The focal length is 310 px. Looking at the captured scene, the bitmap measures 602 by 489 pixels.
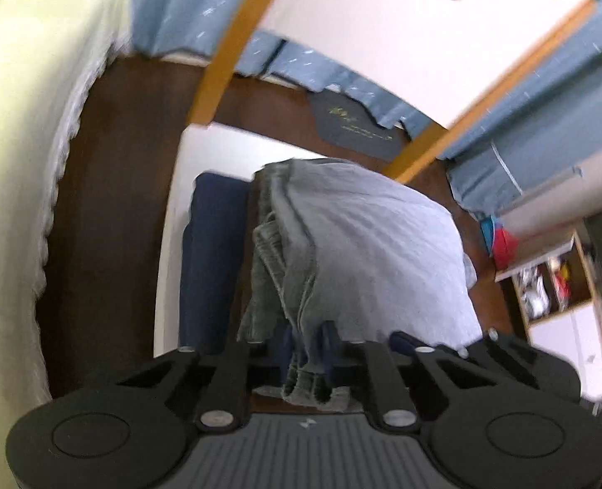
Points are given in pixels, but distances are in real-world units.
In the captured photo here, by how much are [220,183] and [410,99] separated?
27.9 centimetres

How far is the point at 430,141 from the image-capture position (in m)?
0.441

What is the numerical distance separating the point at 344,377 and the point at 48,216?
0.530 metres

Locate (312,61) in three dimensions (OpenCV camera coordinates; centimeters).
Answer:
(3.9, -70.2, 104.0)

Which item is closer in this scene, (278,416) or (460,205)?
(278,416)

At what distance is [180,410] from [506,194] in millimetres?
1850

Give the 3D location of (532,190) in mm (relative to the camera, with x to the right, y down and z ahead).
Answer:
(1311, -329, 1387)

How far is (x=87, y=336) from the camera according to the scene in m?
0.520

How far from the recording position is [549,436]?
41mm

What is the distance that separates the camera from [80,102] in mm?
469

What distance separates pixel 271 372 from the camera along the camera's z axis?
0.301 feet

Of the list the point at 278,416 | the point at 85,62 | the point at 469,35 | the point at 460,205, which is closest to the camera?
the point at 278,416

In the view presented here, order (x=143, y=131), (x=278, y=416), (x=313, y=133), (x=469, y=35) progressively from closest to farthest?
(x=278, y=416), (x=469, y=35), (x=143, y=131), (x=313, y=133)

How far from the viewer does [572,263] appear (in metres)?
1.183

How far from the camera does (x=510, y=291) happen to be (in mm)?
1530

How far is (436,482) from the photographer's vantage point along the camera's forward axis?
39 mm

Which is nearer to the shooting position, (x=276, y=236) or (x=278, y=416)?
(x=278, y=416)

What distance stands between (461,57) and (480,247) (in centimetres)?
153.2

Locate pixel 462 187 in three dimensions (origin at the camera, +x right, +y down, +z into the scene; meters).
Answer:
(0.906, -0.334, 1.569)

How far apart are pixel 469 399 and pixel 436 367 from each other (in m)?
0.017

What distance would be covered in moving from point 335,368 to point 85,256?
703 mm

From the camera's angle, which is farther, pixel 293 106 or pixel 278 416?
pixel 293 106

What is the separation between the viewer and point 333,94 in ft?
4.376
